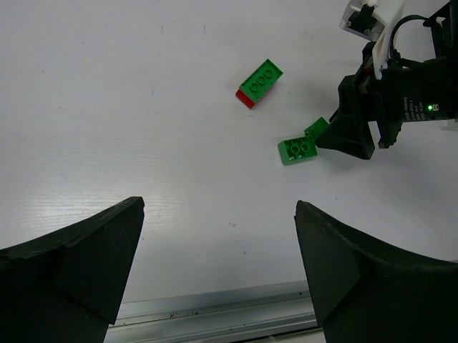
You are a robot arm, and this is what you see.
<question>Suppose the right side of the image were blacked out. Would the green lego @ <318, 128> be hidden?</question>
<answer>yes</answer>
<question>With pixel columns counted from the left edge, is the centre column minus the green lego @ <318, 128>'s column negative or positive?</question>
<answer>negative</answer>
